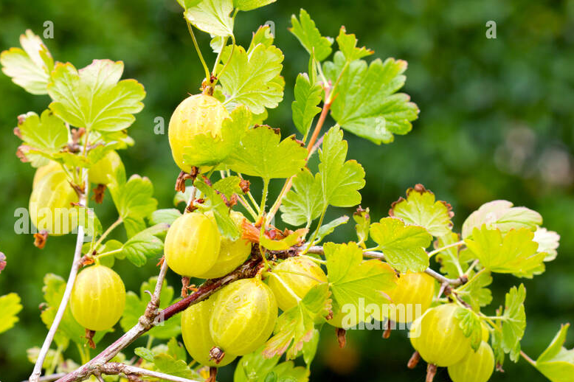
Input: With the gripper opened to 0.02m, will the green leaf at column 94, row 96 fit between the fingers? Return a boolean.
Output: False
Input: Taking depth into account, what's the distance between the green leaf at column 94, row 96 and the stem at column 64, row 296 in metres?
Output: roughly 0.068m
